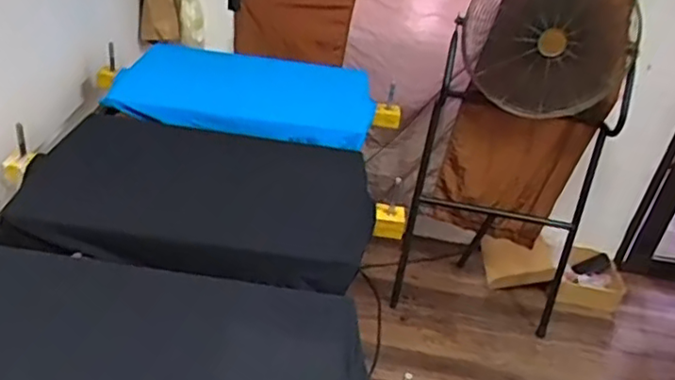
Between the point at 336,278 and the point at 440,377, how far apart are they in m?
1.08

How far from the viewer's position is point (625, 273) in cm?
265.6

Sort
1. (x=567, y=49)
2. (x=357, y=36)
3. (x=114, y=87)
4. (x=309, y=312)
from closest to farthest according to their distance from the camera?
(x=309, y=312)
(x=114, y=87)
(x=567, y=49)
(x=357, y=36)

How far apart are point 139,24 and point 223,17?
1.096 ft

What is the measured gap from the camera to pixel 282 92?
1538 millimetres

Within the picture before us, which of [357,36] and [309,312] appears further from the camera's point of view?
[357,36]

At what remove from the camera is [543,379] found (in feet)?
6.95

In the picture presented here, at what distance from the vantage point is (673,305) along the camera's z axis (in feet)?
8.58

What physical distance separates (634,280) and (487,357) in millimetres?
877

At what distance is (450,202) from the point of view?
225.2 cm

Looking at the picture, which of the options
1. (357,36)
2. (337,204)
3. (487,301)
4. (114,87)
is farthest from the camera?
(487,301)

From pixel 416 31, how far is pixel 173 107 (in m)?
0.91

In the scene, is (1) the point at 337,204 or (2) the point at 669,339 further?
(2) the point at 669,339

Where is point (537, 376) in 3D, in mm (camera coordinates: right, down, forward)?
(656, 612, 2121)

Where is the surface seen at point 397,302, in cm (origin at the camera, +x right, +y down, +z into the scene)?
(21.7, 40.7, 233.4)

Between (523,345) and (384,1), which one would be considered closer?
(384,1)

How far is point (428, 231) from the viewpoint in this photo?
2.59 meters

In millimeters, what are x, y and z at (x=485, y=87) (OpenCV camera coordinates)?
(450, -312, 1956)

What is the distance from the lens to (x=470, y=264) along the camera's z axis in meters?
2.58

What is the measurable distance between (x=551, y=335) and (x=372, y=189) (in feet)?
2.74

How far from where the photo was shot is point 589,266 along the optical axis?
2.59 metres

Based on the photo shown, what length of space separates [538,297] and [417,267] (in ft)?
1.52

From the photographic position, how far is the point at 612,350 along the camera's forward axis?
228.3 cm
